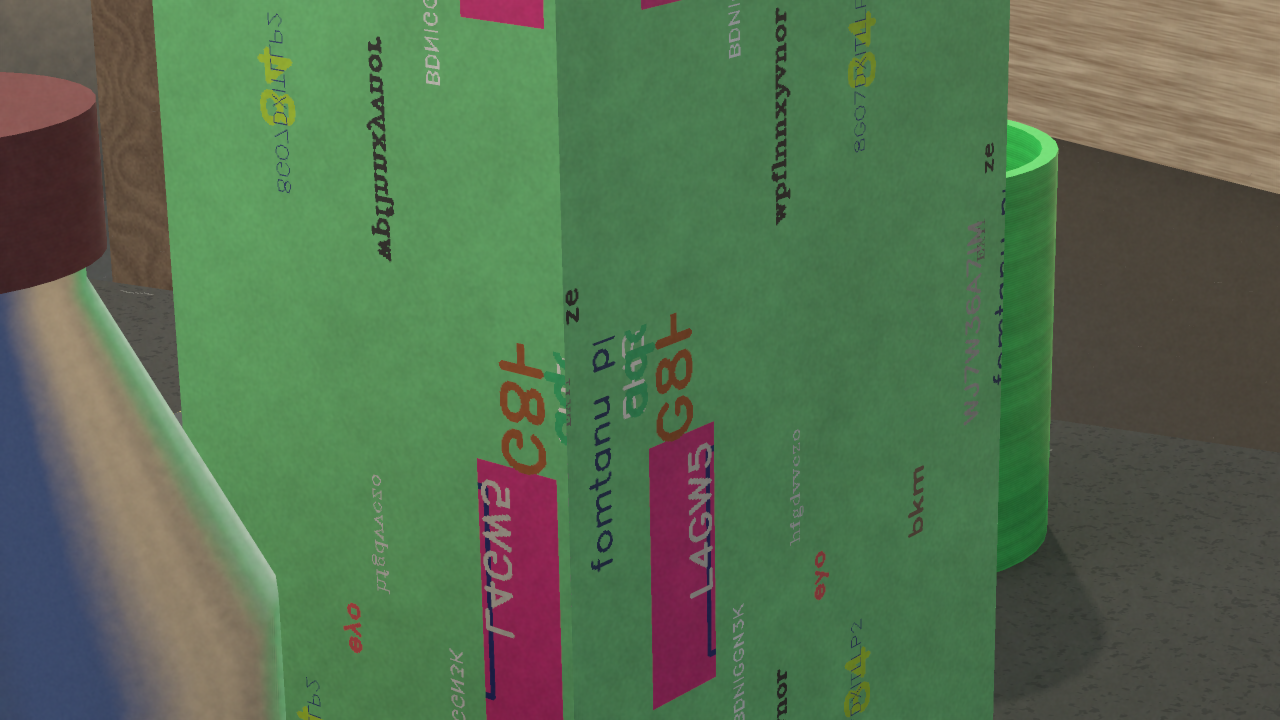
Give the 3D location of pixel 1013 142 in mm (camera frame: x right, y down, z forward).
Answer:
(73, -43, 549)

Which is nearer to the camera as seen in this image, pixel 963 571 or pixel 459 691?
pixel 459 691

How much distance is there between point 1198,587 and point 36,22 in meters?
2.967

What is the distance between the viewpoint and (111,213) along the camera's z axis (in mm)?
2241

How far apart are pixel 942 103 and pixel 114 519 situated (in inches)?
6.32

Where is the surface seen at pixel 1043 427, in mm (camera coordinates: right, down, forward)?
(78, 13, 538)

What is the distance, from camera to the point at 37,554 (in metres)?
0.230

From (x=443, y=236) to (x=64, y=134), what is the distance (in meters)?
0.092

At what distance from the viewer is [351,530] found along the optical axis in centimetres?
34.4

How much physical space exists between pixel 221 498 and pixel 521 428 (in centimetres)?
7.3

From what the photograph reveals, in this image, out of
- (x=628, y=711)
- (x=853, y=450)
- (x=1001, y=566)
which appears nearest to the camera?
(x=628, y=711)

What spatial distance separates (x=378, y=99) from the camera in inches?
12.67

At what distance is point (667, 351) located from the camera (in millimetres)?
327

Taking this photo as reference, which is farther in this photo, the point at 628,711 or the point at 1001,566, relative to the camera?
the point at 1001,566

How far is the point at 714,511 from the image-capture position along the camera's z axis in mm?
341

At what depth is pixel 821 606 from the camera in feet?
1.192

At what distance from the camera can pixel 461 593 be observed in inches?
13.14

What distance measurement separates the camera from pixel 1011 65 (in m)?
3.722

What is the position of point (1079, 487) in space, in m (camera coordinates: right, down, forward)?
(0.091, 0.026, 0.576)

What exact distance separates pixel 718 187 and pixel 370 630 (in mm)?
71

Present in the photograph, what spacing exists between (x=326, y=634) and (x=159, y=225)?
1906 mm

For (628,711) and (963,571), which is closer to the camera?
(628,711)

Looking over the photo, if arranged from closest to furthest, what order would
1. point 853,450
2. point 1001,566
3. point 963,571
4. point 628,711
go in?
point 628,711 < point 853,450 < point 963,571 < point 1001,566
